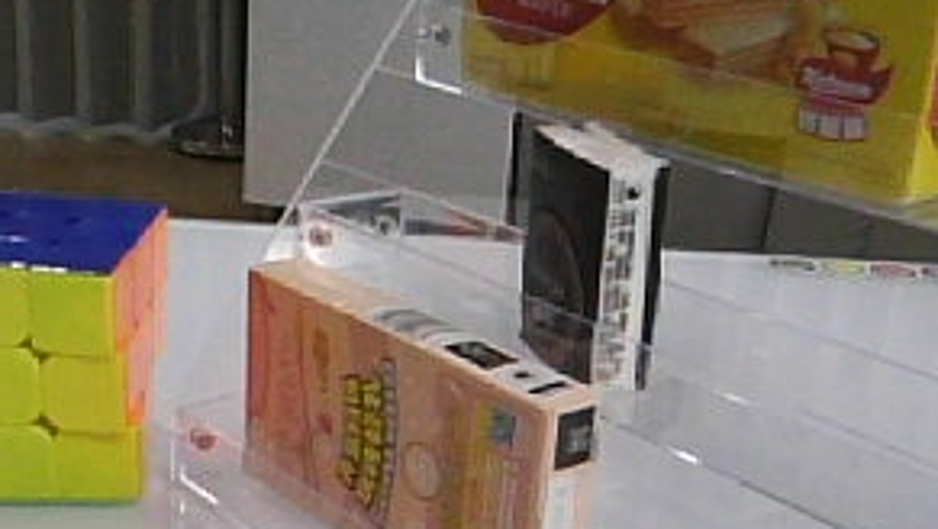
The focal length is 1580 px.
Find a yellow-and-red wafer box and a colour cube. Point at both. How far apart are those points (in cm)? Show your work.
Yellow-and-red wafer box: pixel (794, 14), depth ≈ 47.5 cm
Colour cube: pixel (11, 304), depth ≈ 54.6 cm
Offset across the image ≈ 26.2 cm
Depth offset = 54.6 − 47.5 = 7.1 cm
Total distance = √(offset across the image² + depth offset²) = √(26.2² + 7.1²) = 27.1 cm
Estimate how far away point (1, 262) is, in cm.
54.4
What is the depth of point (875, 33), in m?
0.456
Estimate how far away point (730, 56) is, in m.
0.495
